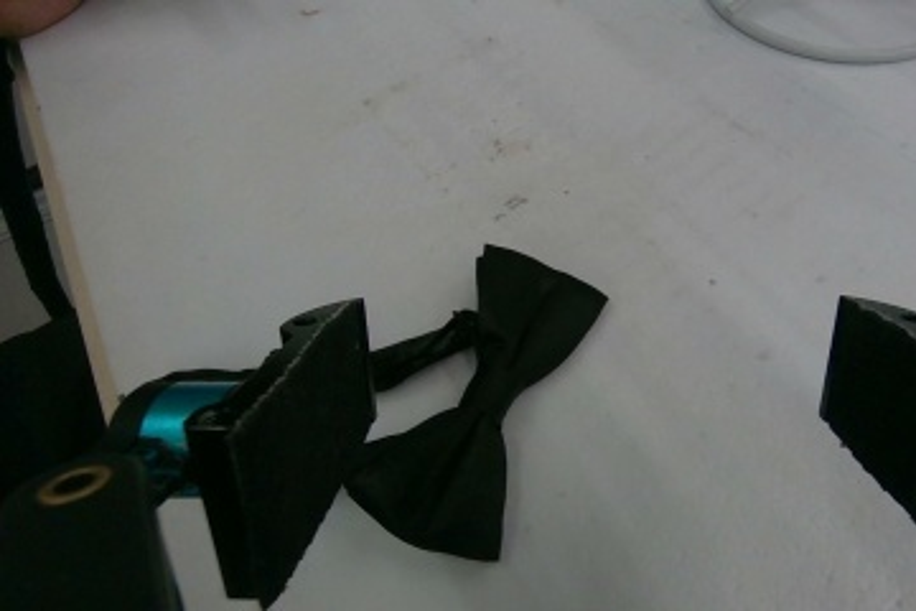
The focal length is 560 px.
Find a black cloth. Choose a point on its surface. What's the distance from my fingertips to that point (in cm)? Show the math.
Where the fingertips would meet: at (583, 337), depth ≈ 11.2 cm
Black cloth: at (426, 482), depth ≈ 15.6 cm
Forward = object depth − fingertip depth = 15.6 − 11.2 = 4.4 cm
Right of the fingertips ≈ -4.1 cm
Down from the fingertips ≈ 4.4 cm
Straight-line distance = √(forward² + right² + down²) = √(4.4² + (-4.1)² + 4.4²) = 7.5 cm
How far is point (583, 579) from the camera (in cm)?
15.6
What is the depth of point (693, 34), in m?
0.27
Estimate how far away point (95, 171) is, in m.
0.26
